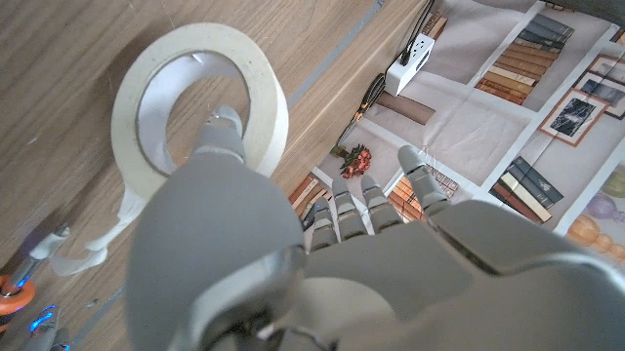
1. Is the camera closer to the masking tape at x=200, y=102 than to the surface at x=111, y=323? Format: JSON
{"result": true}
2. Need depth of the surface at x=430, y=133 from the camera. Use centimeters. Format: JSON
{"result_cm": 52}
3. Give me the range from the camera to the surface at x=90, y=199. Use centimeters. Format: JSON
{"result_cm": 21}
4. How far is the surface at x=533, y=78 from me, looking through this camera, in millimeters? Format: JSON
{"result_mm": 489}
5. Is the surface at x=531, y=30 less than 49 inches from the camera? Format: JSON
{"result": true}
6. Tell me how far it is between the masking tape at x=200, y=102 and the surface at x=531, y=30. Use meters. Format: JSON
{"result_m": 0.75}
